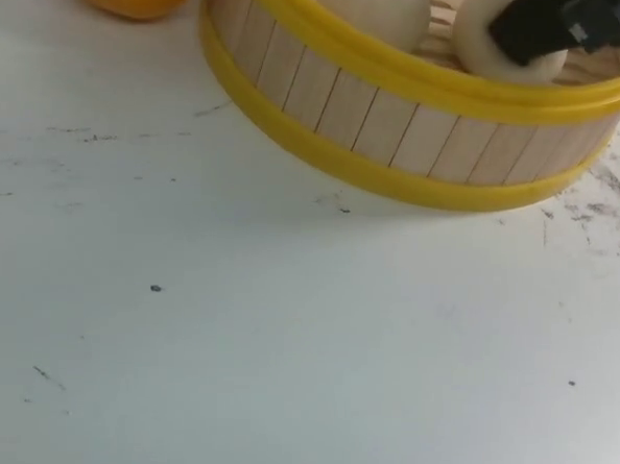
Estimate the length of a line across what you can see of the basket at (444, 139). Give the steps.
Real size ≈ 19.2 cm
Edges: (204, 53), (616, 124)
Apparent size = √((616 - 204)² + (124 - 53)²) = 418 px
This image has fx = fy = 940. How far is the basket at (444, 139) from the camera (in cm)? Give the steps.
Depth = focal length · real size / apparent size = 940 · 19.2 / 418 = 43.2 cm
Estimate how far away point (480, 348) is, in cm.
39.2
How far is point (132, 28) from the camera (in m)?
0.465
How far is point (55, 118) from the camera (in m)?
0.418
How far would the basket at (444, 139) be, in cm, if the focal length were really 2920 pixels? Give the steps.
Depth = focal length · real size / apparent size = 2920 · 19.2 / 418 = 134.1 cm
